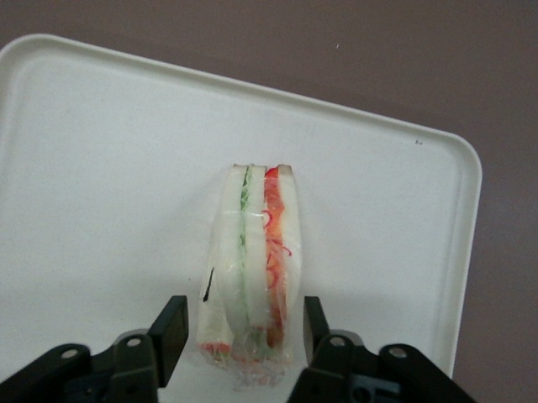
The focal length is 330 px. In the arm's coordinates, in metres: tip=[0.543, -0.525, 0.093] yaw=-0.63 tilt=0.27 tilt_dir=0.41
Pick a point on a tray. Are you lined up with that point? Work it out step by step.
Tray: at (102, 168)
Where the gripper would land: (246, 306)
Error right in the picture ≈ -0.100 m
Error up in the picture ≈ 0.086 m
Picture right, in the arm's axes = (cos(yaw), sin(yaw)) = (cos(-0.63), sin(-0.63)) = (0.808, -0.589)
Picture up, in the arm's axes = (-sin(yaw), cos(yaw)) = (0.589, 0.808)
Move = error right * picture right + error up * picture up = -0.100 * (0.808, -0.589) + 0.086 * (0.589, 0.808) = (-0.030, 0.128) m
Goal = tip + move = (0.543, -0.525) + (-0.030, 0.128) = (0.513, -0.397) m
Length of the move = sqrt((-0.030)^2 + 0.128^2) = 0.131 m
Lined up (within 0.02 m)? 0.131 >= 0.02, so no
